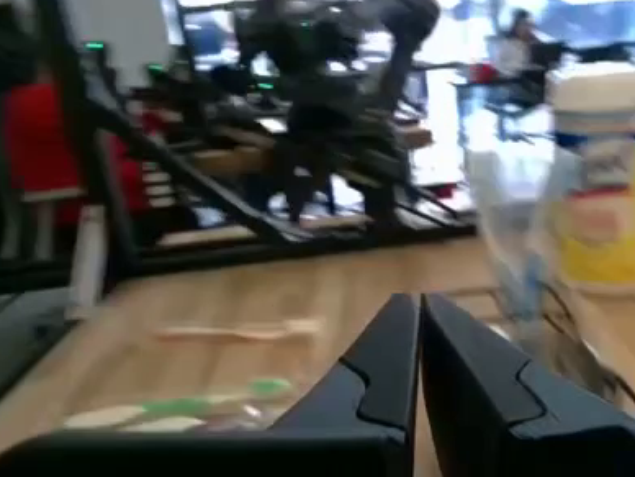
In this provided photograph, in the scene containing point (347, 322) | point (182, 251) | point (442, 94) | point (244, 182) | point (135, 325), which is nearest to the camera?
point (347, 322)

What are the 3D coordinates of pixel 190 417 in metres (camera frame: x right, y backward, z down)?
(-0.096, -0.422, 0.137)

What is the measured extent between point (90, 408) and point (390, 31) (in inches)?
22.78

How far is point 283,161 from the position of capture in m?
0.52

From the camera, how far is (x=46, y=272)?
0.78 meters

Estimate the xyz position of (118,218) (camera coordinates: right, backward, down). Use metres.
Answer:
(-0.257, -0.726, -0.026)

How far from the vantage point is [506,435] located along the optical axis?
2.35 inches

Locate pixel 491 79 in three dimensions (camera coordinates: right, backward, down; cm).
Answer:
(127.8, -377.2, -116.4)

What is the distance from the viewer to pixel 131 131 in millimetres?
689

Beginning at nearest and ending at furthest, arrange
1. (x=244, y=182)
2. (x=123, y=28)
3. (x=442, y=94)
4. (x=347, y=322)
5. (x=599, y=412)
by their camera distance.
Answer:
1. (x=599, y=412)
2. (x=347, y=322)
3. (x=244, y=182)
4. (x=123, y=28)
5. (x=442, y=94)

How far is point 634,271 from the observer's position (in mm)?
474

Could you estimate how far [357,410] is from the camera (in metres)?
0.06

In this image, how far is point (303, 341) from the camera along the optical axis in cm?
51.0

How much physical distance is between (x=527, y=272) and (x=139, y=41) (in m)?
3.75

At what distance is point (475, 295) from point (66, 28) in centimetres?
56.3

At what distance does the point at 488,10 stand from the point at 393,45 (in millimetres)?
3982

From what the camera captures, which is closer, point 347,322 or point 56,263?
point 347,322

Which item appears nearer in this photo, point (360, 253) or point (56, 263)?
point (360, 253)

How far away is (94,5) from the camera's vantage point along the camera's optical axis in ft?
11.54

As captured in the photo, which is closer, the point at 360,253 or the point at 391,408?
the point at 391,408

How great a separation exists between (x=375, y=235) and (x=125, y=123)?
346 millimetres

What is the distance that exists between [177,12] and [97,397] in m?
3.62

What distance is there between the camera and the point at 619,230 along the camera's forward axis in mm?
462
